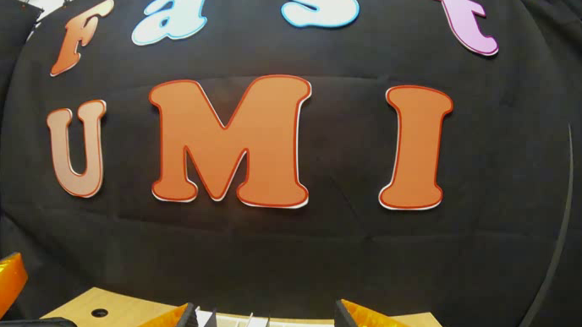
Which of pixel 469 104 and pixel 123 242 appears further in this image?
pixel 123 242

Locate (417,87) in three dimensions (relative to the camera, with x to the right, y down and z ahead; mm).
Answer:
(272, -190, 516)

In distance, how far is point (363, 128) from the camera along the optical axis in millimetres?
536

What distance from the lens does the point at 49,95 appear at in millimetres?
596

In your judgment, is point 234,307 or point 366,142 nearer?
point 366,142

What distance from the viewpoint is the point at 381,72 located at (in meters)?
0.523

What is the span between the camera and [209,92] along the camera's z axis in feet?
1.810

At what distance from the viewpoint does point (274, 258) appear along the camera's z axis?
1.963 ft

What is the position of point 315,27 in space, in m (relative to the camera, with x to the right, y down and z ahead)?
(0.063, -0.345, 0.534)

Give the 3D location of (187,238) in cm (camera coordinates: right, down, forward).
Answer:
(-25.3, 20.7, 60.8)

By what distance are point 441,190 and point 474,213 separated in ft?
0.440

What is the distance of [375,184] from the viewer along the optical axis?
0.552m

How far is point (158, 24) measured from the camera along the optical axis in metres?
0.571

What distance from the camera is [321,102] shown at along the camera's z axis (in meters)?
0.535

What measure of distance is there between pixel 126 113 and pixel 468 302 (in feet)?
3.712

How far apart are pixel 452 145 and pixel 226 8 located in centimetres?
63.3

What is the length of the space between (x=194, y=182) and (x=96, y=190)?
0.322 m

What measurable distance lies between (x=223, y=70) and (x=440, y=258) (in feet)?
2.363

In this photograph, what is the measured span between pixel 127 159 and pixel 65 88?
1.261 feet

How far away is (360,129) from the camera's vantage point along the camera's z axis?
53.6cm
